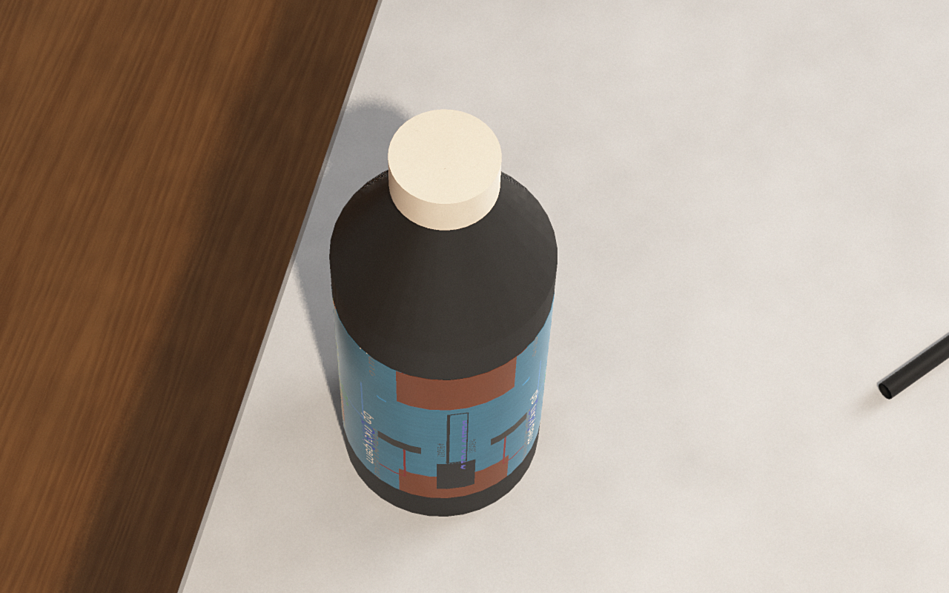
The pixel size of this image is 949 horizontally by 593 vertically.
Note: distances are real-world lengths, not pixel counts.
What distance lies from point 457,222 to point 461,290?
24 millimetres

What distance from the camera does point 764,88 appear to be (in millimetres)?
741

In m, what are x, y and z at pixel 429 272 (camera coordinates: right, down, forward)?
(-0.012, -0.007, 0.543)

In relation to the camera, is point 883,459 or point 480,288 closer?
point 480,288

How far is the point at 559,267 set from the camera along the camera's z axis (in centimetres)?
70.1

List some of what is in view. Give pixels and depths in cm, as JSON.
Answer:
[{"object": "bottle", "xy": [442, 319], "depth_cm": 55.0}]

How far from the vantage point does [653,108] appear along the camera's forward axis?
73.5 cm

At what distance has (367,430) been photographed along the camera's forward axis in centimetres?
61.8

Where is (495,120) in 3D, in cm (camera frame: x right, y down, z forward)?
(0.8, -6.4, 73.1)

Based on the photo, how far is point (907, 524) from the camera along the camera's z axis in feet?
2.148

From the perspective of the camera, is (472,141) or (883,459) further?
(883,459)

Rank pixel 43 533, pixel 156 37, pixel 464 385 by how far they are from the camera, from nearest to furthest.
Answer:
pixel 464 385, pixel 43 533, pixel 156 37

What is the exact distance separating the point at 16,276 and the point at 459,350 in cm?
89.8

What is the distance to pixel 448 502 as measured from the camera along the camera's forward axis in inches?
25.33

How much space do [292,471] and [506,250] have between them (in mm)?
148

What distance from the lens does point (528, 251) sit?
0.557 meters

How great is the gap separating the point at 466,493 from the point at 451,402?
6.6 cm

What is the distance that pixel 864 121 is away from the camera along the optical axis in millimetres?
734
